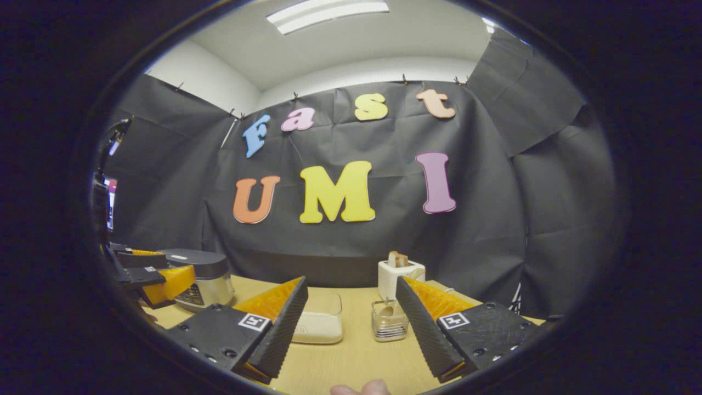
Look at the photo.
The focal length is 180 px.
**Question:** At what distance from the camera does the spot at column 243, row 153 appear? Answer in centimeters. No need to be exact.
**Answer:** 103 cm

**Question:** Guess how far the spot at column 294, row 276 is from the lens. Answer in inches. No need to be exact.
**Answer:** 30 in

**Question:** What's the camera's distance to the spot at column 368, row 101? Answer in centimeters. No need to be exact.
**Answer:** 92 cm

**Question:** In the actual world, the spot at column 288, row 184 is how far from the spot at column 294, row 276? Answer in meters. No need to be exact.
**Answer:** 0.51 m

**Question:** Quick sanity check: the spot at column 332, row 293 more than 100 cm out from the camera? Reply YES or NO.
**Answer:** NO

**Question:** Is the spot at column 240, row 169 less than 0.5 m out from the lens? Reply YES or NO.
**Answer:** NO

